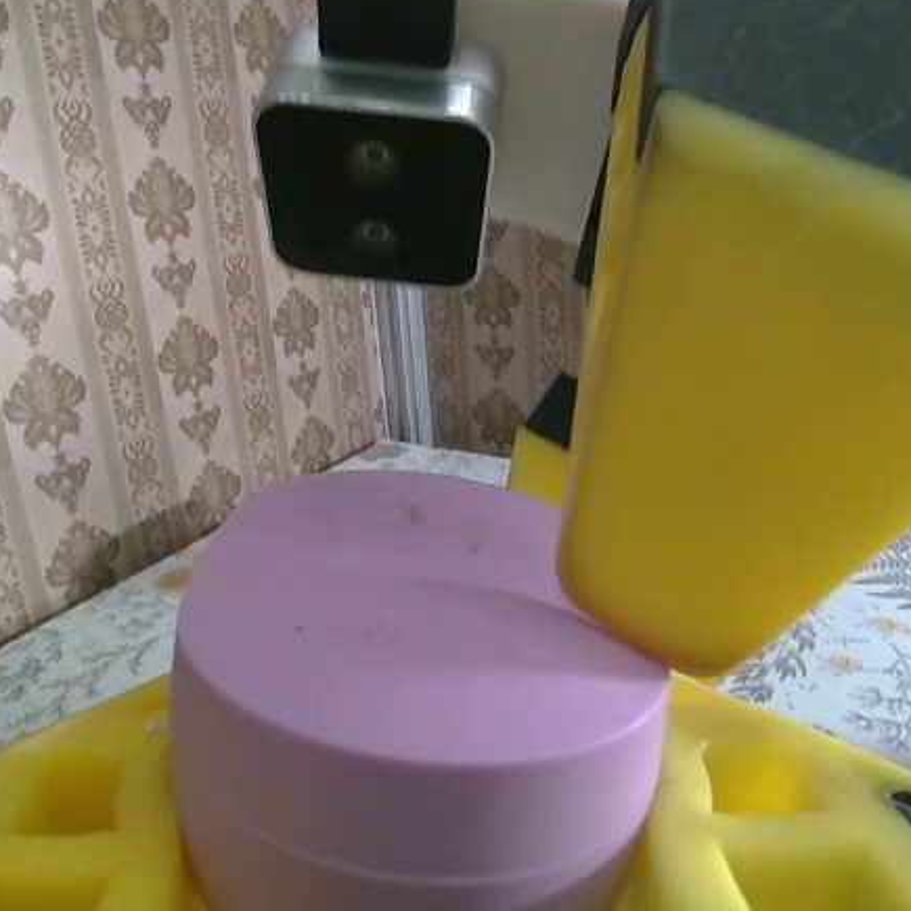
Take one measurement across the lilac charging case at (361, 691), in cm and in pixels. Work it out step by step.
Actual size ≈ 3.4 cm
Endpoints: (172, 691), (669, 691)
Size in pixels = 669 - 172 = 497 px
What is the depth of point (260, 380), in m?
0.800
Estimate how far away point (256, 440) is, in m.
0.806
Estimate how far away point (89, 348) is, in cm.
64.6
